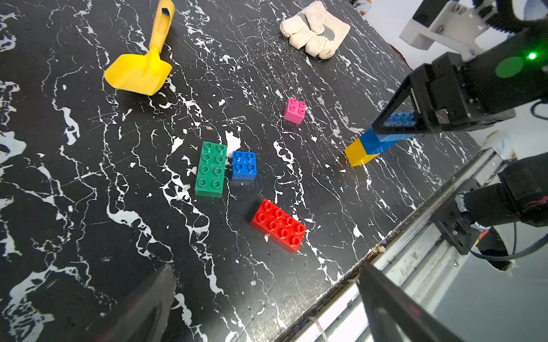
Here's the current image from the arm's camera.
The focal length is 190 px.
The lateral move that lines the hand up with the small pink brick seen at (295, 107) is 48 mm to the right.
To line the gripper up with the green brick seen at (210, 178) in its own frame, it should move 69 mm to the left and 26 mm down.
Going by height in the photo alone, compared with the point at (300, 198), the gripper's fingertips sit lower.
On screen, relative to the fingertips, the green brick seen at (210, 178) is higher.
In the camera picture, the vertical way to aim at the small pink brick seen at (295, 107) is up.
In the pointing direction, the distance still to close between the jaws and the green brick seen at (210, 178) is 136 mm.
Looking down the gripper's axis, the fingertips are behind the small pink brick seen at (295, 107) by 269 mm.
